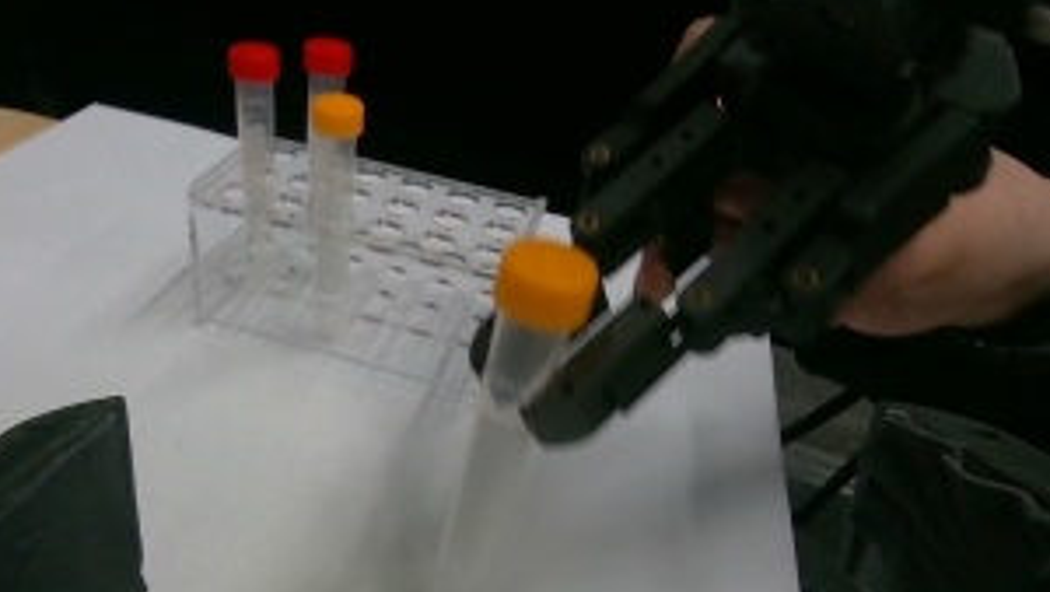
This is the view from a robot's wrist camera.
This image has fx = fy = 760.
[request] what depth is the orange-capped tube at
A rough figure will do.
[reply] approximately 6 in
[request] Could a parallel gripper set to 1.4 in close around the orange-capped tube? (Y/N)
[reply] Y
